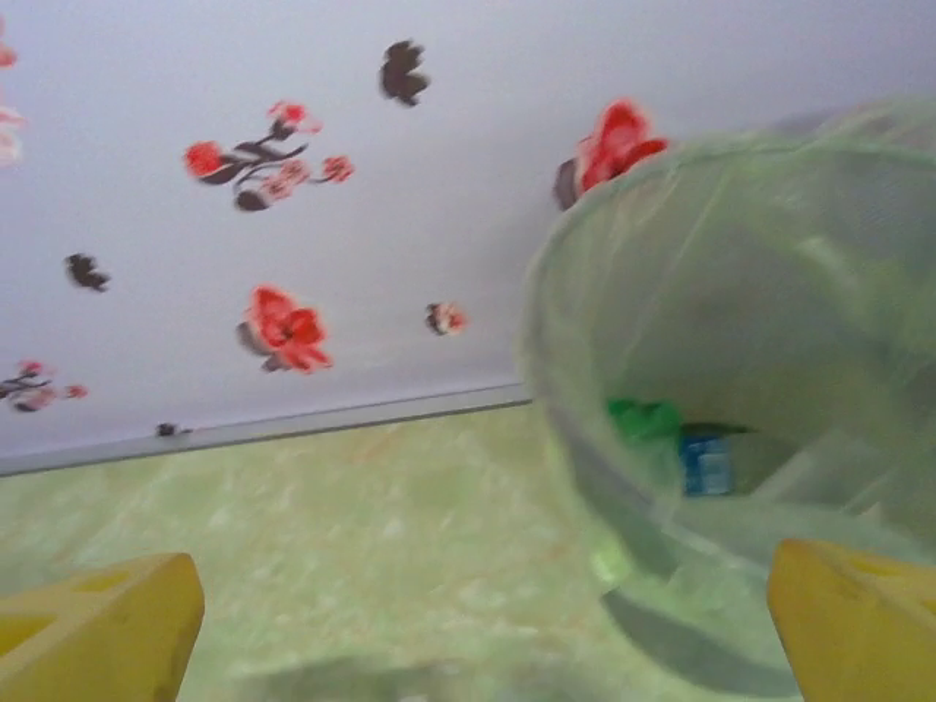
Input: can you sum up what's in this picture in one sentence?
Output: a pale, see-through bin with a bit of rubbish inside sits on a greenish marbled floor by a white wall with red flower designs, with two yellow gripper fingers at the bottom edges.
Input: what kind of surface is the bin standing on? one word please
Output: floor
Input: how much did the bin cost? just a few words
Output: can't tell from the photo
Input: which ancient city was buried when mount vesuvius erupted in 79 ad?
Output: pompeii was buried by the eruption, along with nearby towns like herculaneum.
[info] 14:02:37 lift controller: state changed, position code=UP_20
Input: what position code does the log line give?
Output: the position code in the log is UP_20.
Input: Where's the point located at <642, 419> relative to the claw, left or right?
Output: Right
